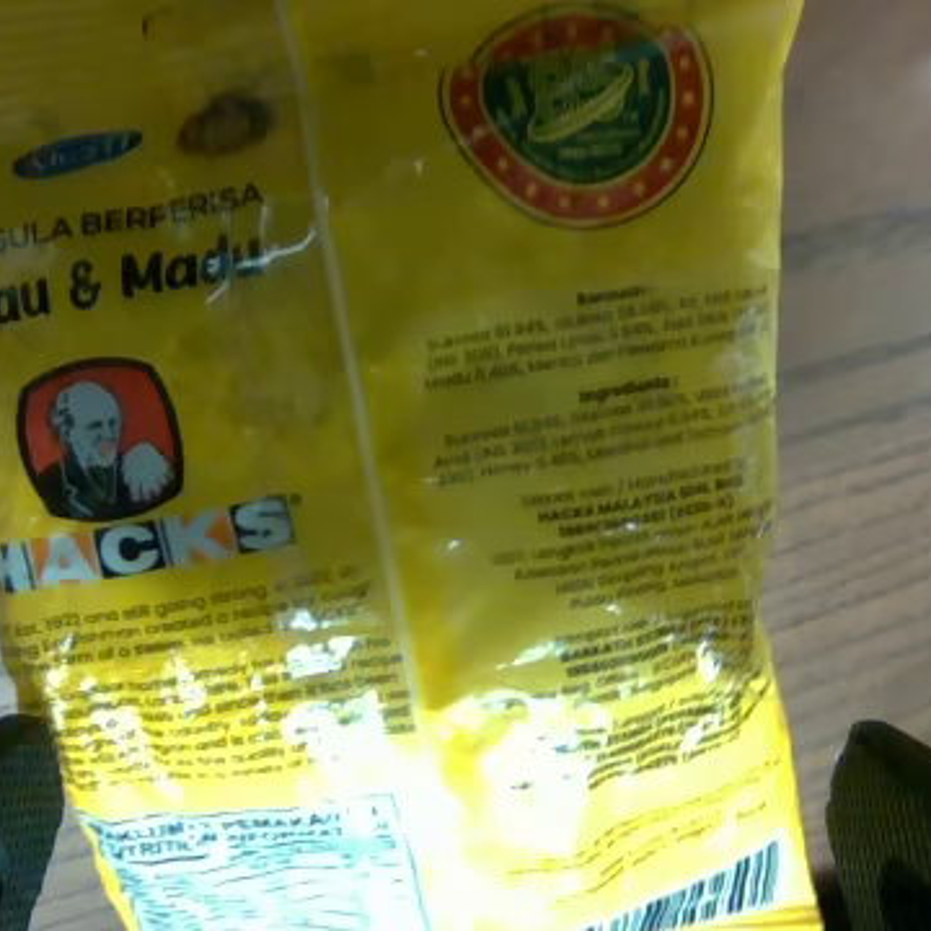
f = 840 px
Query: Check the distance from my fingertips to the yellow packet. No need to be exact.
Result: 0.06 m
